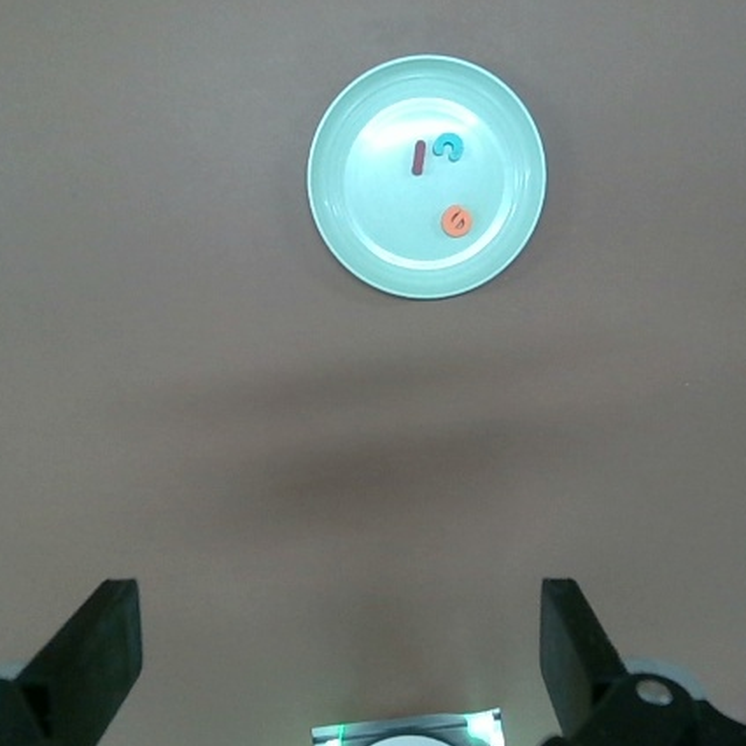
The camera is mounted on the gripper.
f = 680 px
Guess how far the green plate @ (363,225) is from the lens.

23.0 inches

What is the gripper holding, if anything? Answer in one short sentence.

The gripper isn't holding anything.

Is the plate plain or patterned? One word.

Plain

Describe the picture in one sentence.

Seen from above, a light turquoise plate with three small colored pieces sits on a plain brownish-grey surface, with black gripper fingers at the bottom corners and a partly visible shiny object between them.

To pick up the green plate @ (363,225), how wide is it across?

7.8 inches

